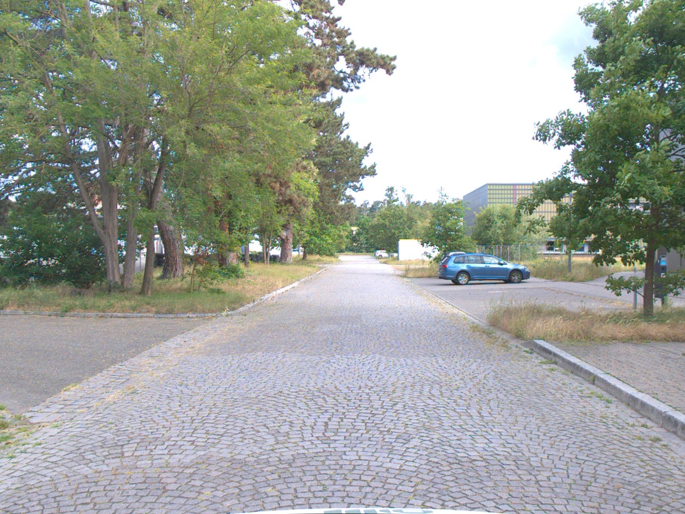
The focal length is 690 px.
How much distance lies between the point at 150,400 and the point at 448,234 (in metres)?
39.2

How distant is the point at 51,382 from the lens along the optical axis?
28.3 ft

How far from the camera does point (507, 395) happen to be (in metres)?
7.70

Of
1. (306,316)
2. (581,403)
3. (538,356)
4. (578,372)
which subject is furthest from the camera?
(306,316)

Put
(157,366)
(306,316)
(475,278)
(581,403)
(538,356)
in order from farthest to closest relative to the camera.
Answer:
(475,278)
(306,316)
(538,356)
(157,366)
(581,403)

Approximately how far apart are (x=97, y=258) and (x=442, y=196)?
28.5 metres

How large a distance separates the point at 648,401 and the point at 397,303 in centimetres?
1429

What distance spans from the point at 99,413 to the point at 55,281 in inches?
576

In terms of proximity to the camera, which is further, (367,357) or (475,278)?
(475,278)

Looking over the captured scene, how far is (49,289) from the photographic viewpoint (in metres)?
19.4

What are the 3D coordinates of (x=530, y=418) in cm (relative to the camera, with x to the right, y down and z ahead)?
(179, 147, 661)

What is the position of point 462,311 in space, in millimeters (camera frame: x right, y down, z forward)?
(3495, 1509, 20198)

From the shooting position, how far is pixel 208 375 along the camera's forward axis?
883 centimetres

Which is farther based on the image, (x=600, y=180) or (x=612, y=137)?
(x=600, y=180)

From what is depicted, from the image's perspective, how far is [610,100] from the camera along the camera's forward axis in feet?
42.0

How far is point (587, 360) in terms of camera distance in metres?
9.55

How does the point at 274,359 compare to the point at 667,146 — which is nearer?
the point at 274,359

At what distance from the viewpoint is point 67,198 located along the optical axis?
72.6ft

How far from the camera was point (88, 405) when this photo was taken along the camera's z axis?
7.52 m

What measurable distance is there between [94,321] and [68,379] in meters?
7.75

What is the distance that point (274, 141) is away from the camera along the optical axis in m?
16.3

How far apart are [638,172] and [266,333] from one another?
24.2ft

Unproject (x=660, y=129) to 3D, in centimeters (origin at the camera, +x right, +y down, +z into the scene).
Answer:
(606, -231, 1316)
